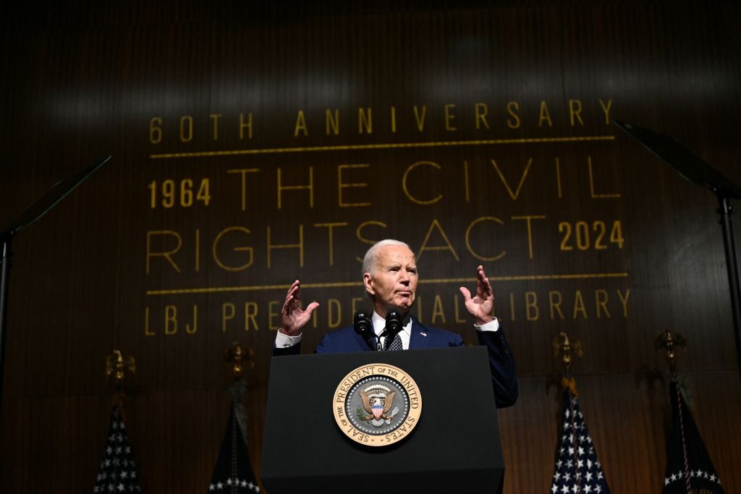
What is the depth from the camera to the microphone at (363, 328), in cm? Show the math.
Edges: (361, 311), (372, 350)
Actual span across the view ≈ 13.5 cm
Apparent span = √((372 − 361)² + (350 − 311)²) = 41 px
Focal length ≈ 840 px
Distance from the camera = focal length × actual span / apparent span = 840 × 13.5 / 41 = 276.6 cm
